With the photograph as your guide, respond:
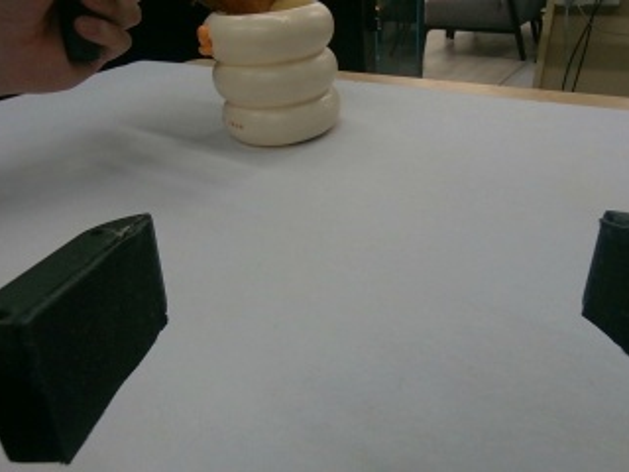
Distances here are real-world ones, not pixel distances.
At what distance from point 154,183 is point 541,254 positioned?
0.267 meters

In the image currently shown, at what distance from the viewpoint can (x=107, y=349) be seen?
0.073 m

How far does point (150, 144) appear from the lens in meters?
0.394

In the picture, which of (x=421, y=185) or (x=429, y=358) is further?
(x=421, y=185)

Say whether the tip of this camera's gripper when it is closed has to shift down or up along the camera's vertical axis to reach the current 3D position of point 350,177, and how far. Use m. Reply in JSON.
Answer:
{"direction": "up", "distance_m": 0.047}

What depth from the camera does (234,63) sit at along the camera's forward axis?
32.3 centimetres

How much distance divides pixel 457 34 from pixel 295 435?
4379mm

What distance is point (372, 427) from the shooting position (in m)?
0.149

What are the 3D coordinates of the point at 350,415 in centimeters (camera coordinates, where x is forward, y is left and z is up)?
(15.4, -1.3, -6.5)

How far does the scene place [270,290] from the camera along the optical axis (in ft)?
0.705

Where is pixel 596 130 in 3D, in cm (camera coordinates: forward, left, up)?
(31.8, -22.1, 8.3)

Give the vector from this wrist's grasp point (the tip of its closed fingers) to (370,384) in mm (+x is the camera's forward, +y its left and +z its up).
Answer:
(52, -5, -51)

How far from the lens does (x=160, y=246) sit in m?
0.259

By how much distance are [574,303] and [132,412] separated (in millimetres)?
188

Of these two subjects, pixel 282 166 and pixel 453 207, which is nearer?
pixel 453 207

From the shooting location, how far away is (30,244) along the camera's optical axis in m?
0.276

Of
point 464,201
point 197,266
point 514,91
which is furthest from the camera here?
point 514,91

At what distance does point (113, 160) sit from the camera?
37.4 cm

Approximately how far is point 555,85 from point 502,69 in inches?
68.57

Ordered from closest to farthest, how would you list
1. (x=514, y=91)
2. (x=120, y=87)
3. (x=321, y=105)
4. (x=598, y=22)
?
(x=321, y=105)
(x=514, y=91)
(x=120, y=87)
(x=598, y=22)

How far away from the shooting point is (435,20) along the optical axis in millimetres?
3102

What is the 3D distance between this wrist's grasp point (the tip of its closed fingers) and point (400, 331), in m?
0.081

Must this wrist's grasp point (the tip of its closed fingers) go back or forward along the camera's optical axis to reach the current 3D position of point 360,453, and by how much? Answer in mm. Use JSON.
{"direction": "forward", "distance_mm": 30}

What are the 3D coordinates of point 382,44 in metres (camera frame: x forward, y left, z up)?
(1.716, -0.277, 0.780)

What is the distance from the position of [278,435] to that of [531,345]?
0.105m

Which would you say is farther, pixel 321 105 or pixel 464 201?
pixel 321 105

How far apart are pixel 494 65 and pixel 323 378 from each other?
3338mm
